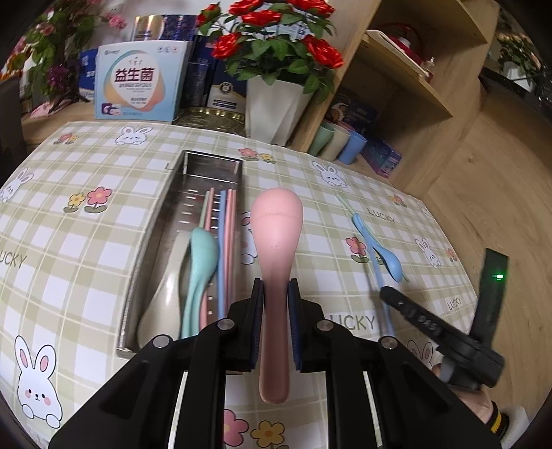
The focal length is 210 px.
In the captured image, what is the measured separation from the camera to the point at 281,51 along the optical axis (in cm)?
26.7

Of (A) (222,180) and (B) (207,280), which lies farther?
(A) (222,180)

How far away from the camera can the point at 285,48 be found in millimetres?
265

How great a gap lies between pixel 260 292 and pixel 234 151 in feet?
1.20

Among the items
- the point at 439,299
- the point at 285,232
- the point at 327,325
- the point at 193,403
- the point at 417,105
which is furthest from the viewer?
the point at 417,105

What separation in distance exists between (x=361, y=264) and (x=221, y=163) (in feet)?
0.87

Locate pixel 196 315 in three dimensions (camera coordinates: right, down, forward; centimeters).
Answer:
(-7.1, 7.8, 17.1)

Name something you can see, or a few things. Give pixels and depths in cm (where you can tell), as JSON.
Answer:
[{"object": "steel tray", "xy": [145, 276], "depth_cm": 16.7}, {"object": "tablecloth", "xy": [86, 242]}]

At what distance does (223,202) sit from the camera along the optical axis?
0.934ft

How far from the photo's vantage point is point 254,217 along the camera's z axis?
0.15m

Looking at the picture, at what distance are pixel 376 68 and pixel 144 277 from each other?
0.88 metres

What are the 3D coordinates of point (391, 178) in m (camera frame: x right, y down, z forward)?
(0.445, -0.196, 0.707)

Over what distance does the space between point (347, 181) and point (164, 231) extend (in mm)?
431

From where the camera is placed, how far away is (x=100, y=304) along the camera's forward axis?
0.14 metres

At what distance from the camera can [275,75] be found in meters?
0.34

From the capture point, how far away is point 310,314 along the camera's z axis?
8.4cm

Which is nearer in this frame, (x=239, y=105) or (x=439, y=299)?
(x=439, y=299)

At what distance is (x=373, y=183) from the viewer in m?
0.57
